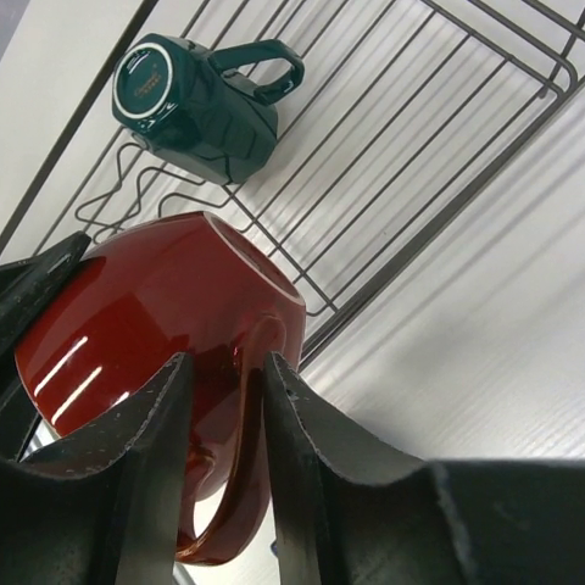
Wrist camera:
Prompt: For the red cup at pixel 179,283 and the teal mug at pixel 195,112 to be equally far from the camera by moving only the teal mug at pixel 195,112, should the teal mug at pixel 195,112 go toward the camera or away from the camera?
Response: Toward the camera

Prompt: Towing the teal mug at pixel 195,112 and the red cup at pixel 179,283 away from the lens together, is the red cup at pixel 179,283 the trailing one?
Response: Yes

